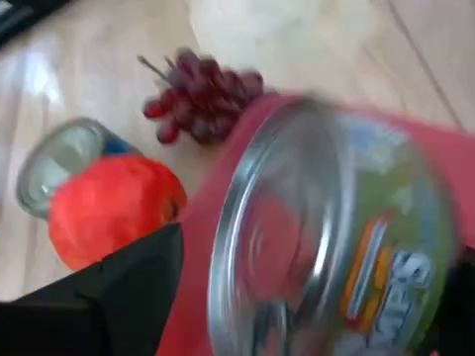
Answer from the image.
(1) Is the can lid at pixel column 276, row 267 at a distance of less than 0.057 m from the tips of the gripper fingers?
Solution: Yes.
